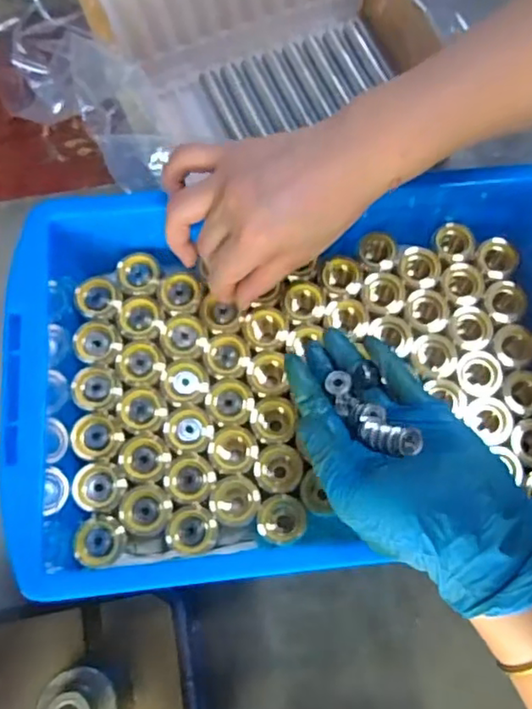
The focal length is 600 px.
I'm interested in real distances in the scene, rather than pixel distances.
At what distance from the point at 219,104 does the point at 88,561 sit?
0.380m

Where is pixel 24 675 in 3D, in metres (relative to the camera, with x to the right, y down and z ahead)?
(-0.144, 0.193, 0.365)

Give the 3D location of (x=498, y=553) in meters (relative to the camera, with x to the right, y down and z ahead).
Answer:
(0.106, 0.091, 0.263)

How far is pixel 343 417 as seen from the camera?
1.131 feet

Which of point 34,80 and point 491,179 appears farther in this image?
point 34,80

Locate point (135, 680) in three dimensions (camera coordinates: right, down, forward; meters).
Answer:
(-0.079, 0.199, 0.366)

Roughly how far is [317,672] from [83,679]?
144 mm

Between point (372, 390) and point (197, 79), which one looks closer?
point (372, 390)

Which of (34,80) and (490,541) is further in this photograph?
(34,80)

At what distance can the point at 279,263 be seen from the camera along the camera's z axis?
0.358 meters

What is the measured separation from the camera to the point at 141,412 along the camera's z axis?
0.401 m

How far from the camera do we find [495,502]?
0.273 m

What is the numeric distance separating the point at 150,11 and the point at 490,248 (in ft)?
1.071

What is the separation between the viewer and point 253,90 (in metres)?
0.523

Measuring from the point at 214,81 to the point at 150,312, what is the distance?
23.2cm

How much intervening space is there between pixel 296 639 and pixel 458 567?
0.166 m

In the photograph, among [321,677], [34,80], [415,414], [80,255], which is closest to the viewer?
[415,414]

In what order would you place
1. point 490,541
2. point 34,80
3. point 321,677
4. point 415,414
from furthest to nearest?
1. point 34,80
2. point 321,677
3. point 415,414
4. point 490,541

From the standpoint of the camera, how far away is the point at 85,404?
0.397 metres

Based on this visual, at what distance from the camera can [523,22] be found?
31.7 centimetres

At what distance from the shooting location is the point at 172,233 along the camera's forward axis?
0.372m

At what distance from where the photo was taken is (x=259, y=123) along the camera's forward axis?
0.520 meters

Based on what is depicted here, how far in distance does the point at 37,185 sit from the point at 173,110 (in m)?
0.132
